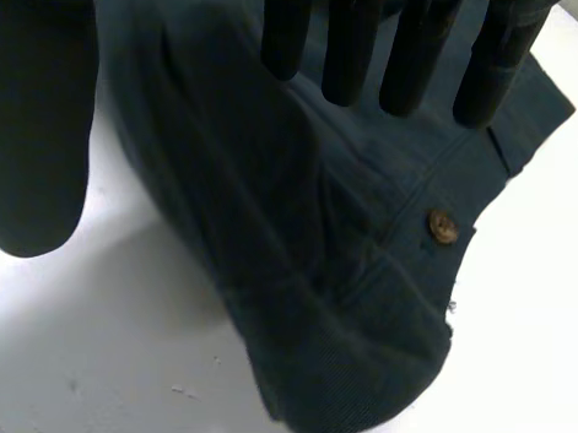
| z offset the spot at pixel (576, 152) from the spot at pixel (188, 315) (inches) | 9 |
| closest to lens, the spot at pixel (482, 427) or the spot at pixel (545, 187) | spot at pixel (482, 427) |
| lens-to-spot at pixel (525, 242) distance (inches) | 11 |
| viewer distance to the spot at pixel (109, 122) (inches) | 8 |
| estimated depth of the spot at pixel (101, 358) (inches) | 6 |
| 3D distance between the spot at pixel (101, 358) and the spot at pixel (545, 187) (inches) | 12 |
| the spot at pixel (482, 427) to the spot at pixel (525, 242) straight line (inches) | 5 |
